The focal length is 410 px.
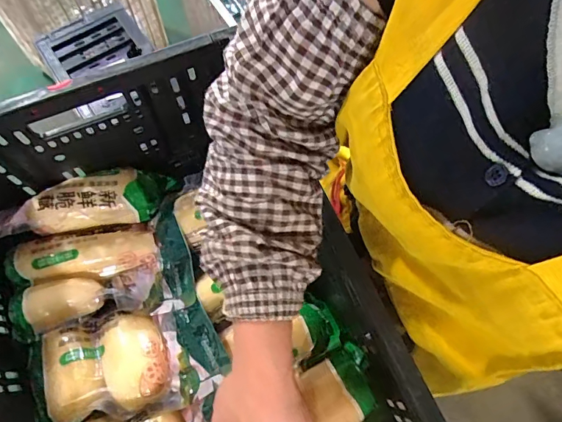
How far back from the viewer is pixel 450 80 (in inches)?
7.41

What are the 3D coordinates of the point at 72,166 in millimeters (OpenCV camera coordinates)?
(-264, -57, 524)

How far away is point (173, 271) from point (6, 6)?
1.089 meters

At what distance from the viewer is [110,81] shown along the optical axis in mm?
433

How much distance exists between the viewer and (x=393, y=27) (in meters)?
0.205

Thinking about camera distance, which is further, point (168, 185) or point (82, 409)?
point (168, 185)

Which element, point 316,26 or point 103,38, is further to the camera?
point 103,38

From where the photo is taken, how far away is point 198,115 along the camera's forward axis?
1.793ft

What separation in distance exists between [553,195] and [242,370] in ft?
0.787

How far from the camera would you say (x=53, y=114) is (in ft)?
1.447

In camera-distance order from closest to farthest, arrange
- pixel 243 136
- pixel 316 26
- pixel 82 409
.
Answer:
pixel 316 26 < pixel 243 136 < pixel 82 409

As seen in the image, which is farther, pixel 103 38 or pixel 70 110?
pixel 103 38

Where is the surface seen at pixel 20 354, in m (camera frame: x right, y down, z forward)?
(-0.303, 0.167, 0.475)

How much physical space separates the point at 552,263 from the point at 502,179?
44 millimetres

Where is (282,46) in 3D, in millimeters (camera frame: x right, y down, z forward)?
(1, -103, 261)

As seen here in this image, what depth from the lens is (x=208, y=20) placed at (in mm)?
1318

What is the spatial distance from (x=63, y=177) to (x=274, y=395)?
402mm

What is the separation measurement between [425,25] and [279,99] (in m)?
0.110

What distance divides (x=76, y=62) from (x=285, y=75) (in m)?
0.799

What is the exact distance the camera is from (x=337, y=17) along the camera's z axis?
0.237 m

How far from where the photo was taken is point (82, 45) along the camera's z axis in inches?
35.41

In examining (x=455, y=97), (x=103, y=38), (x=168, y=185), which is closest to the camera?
(x=455, y=97)

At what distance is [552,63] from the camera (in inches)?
6.98
